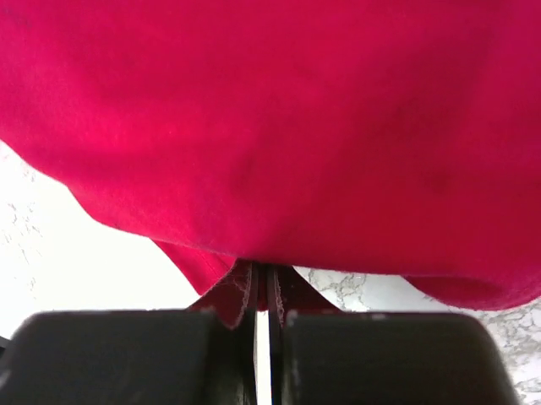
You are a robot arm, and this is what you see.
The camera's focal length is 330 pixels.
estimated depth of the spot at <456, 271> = 12 cm.
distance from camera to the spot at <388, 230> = 12 cm.
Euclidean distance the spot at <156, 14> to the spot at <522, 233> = 15 cm.
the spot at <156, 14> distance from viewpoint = 12 cm.
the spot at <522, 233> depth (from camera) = 11 cm.
